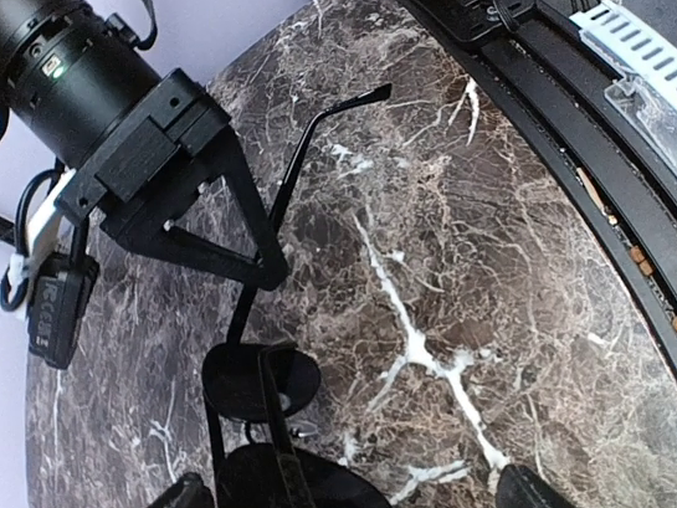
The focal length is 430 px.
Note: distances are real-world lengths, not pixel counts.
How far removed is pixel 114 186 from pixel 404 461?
18.5 centimetres

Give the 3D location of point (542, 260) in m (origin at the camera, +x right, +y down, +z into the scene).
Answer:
(0.105, 0.003, 0.203)

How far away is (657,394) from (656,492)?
0.04 m

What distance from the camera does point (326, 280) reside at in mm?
273

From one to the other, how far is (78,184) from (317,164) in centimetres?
21.2

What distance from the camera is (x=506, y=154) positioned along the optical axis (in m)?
0.24

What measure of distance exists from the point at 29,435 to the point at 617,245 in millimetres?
696

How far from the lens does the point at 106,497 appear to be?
32.0cm

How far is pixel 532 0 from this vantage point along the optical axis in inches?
10.15

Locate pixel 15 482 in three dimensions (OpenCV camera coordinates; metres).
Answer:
(-0.476, 0.327, 0.435)

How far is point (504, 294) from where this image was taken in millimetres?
207

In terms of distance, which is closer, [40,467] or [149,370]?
[149,370]

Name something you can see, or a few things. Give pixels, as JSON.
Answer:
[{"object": "sunglasses", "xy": [301, 506]}]

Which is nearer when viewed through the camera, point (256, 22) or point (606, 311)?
point (606, 311)

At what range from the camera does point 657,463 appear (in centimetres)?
13.5

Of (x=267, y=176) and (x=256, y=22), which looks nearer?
(x=267, y=176)

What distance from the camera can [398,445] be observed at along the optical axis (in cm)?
20.7

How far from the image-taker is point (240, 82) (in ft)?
1.44
